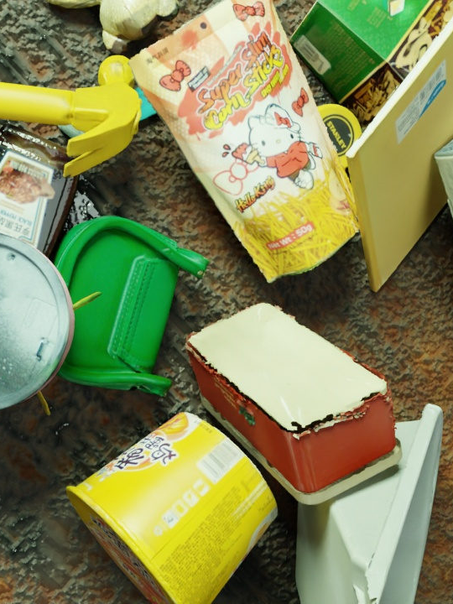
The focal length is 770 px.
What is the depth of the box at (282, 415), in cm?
56.9
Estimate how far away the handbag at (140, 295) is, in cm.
59.5
